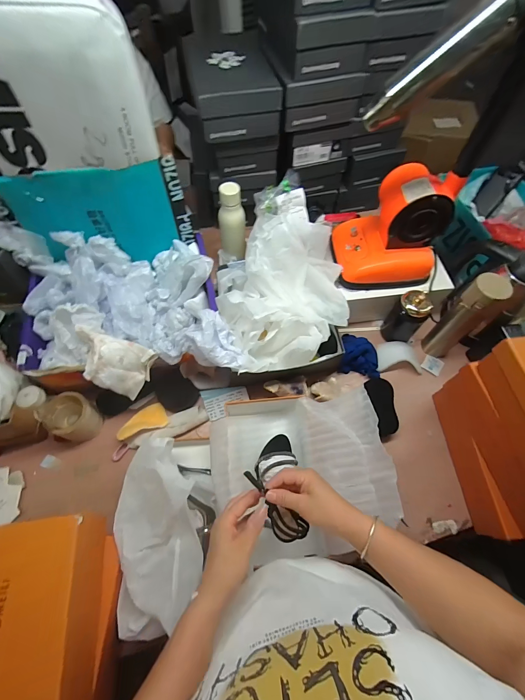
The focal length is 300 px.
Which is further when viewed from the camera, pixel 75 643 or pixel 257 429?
pixel 257 429

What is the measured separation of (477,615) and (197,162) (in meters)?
1.015

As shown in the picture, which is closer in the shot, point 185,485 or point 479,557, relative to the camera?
point 185,485

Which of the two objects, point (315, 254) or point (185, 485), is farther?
point (315, 254)

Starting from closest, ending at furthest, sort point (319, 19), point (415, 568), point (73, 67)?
point (415, 568)
point (73, 67)
point (319, 19)

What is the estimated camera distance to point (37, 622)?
394 millimetres

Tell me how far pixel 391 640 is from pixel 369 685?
0.038 meters

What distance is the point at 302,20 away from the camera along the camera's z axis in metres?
0.575

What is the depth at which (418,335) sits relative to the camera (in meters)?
0.799

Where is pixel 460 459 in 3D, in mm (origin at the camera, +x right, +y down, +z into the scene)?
(406, 224, 625)

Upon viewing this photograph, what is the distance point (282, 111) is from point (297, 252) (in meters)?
0.315

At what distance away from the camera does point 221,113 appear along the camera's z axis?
66.4 centimetres

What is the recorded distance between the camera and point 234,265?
2.604ft

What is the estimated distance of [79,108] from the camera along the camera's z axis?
48.9 cm

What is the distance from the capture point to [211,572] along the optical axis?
1.224 ft

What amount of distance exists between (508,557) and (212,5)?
98.31 inches

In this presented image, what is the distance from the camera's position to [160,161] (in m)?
0.585

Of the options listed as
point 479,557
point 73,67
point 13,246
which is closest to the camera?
point 73,67

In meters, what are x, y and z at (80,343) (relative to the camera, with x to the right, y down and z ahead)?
(-0.374, -0.013, 0.628)

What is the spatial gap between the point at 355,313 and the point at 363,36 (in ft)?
1.932

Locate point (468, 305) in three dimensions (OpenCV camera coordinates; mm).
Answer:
(408, -89, 604)

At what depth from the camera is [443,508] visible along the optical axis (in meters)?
0.614

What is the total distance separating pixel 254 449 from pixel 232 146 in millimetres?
716
